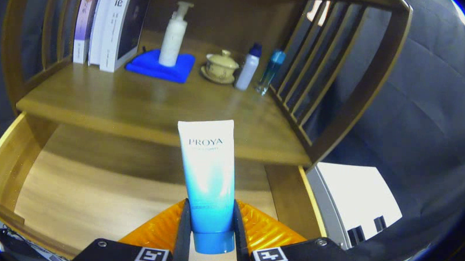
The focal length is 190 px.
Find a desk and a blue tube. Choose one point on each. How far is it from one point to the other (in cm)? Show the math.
Desk: at (137, 106), depth ≈ 29.2 cm
Blue tube: at (208, 178), depth ≈ 12.4 cm
Offset in the image plane ≈ 13.8 cm
Depth offset = 29.2 − 12.4 = 16.8 cm
Total distance = √(offset in the image plane² + depth offset²) = √(13.8² + 16.8²) = 21.7 cm
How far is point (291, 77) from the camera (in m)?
0.43
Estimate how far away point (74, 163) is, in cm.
27.7
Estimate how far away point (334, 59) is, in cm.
30.4
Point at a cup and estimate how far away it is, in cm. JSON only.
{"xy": [221, 67], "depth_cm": 41.0}
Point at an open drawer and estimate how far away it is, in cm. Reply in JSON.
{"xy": [78, 195], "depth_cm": 23.7}
